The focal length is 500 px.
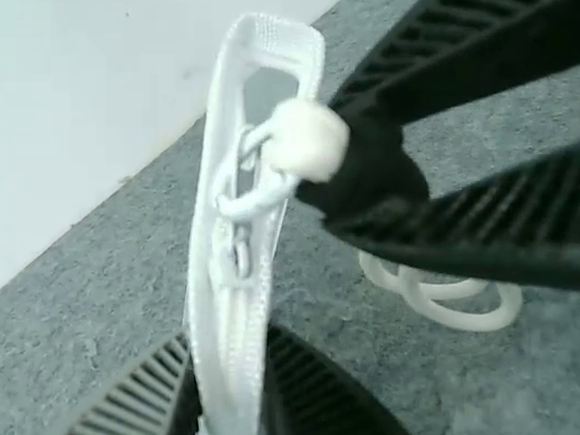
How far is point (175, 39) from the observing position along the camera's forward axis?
49.5 cm

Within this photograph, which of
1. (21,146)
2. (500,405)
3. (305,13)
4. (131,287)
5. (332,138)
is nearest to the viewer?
(332,138)

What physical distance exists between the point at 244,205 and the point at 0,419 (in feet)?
1.03

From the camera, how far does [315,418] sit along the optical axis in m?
0.09

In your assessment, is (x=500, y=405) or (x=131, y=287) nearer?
(x=500, y=405)

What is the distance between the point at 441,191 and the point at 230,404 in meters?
0.23

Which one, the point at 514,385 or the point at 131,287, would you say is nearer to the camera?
the point at 514,385

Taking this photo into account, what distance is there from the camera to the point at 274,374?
110mm

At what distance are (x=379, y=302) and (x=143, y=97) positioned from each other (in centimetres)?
33.6

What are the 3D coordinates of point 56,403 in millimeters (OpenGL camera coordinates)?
(-151, -120, -314)

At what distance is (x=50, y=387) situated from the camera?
0.33 metres

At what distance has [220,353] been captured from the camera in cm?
11.4

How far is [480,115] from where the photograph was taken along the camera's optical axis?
34.2cm

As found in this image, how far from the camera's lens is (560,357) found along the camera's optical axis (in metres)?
0.23

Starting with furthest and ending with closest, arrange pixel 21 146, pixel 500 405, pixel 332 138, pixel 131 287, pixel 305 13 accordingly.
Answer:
1. pixel 305 13
2. pixel 21 146
3. pixel 131 287
4. pixel 500 405
5. pixel 332 138

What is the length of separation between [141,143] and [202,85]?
0.09 m

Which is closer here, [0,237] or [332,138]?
[332,138]

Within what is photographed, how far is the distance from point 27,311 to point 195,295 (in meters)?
0.34

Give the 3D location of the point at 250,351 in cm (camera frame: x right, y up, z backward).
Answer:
(-0.9, -3.1, -11.4)

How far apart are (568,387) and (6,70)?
0.45 metres

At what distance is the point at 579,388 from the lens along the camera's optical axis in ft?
0.71

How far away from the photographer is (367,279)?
28.7cm

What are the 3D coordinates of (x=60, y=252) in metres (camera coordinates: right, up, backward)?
(-0.196, -0.030, -0.421)
